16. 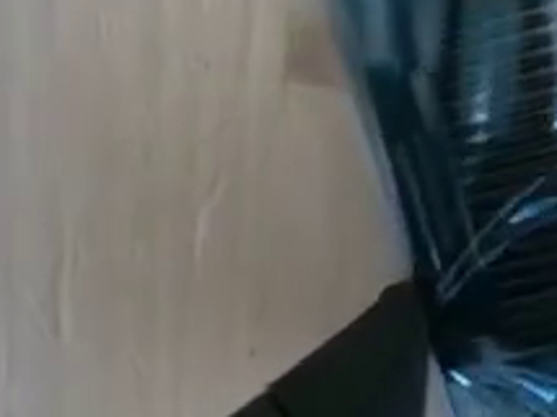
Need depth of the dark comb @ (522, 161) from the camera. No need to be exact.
It's roughly 9 cm from the lens.

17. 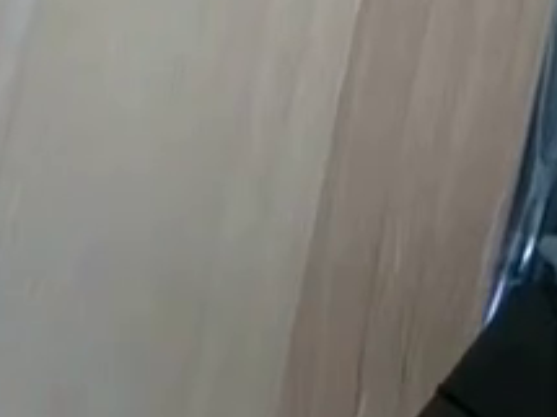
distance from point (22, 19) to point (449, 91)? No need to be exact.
approx 6 cm

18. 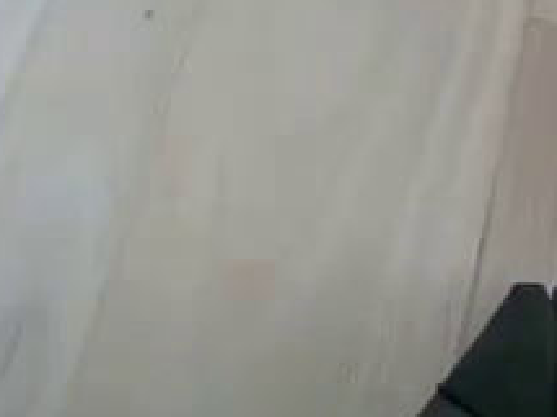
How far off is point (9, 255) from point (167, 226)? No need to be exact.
It's about 2 cm.

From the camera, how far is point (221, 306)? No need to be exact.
Around 11 cm.

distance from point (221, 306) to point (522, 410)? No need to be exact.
roughly 5 cm

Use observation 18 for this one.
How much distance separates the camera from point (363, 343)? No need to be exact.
11 cm.

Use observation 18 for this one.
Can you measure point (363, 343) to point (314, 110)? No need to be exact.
The distance is about 3 cm.

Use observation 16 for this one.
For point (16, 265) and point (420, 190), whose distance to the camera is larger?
Looks like point (16, 265).

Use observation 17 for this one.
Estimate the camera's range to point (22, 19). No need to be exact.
Somewhere near 13 cm.

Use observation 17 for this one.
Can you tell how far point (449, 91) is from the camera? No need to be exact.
Somewhere near 12 cm.

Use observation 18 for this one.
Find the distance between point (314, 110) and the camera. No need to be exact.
Somewhere near 11 cm.

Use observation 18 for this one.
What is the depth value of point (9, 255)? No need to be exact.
Roughly 12 cm from the viewpoint.

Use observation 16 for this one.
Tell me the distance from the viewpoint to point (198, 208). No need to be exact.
I'd estimate 11 cm.

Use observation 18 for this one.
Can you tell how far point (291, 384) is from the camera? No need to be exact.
11 cm or so.

